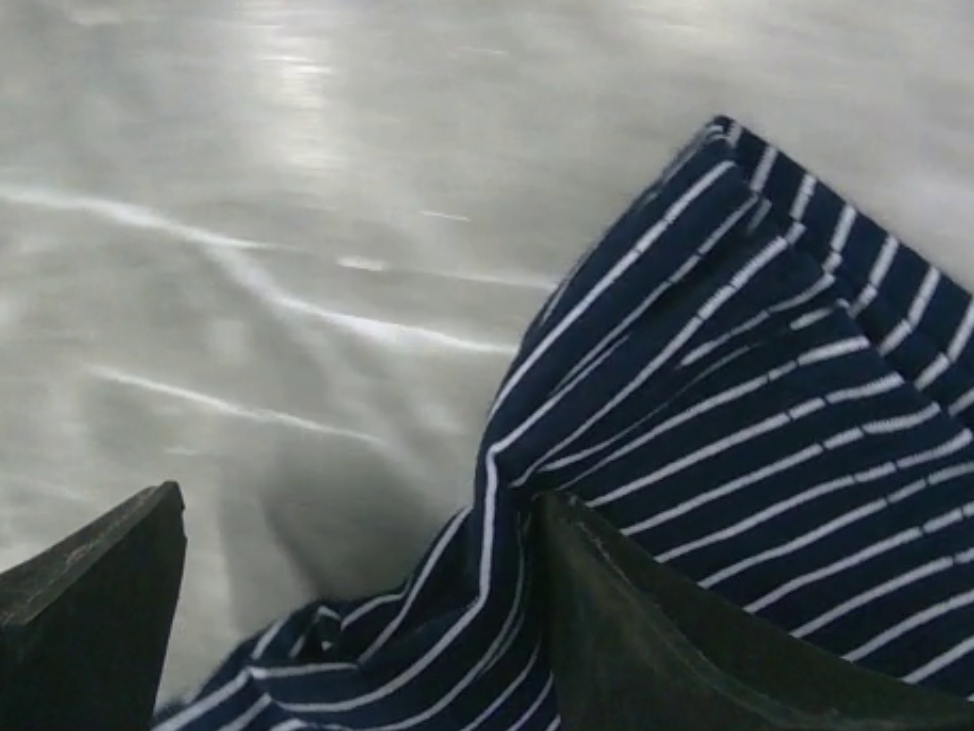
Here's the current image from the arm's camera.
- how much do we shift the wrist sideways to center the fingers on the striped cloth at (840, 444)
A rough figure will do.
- 0.07 m to the right
